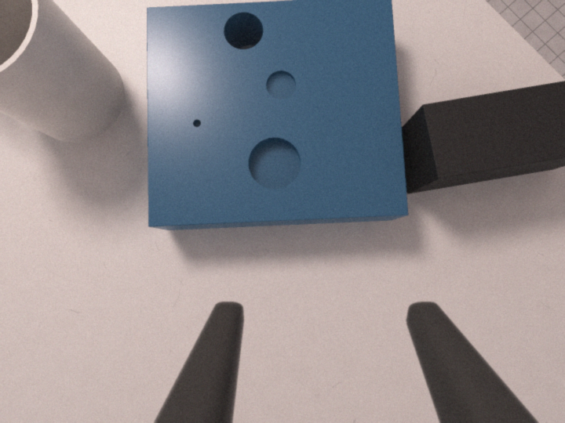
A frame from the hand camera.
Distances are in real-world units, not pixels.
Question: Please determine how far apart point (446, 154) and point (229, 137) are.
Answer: 14 cm

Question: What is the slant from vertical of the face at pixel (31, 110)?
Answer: 0°

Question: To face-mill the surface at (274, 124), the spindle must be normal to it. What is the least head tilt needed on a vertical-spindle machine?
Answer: 0°

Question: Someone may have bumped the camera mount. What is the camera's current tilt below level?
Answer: 84°

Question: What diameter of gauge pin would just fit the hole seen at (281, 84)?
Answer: 2 cm

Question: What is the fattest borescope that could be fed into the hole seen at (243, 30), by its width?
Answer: 3 cm

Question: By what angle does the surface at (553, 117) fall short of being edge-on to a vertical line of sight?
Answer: 90°

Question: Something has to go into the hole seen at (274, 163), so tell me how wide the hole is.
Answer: 4 cm

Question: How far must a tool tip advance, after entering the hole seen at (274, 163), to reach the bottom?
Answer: 1 cm

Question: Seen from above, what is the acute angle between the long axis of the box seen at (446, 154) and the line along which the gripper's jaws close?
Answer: 9°

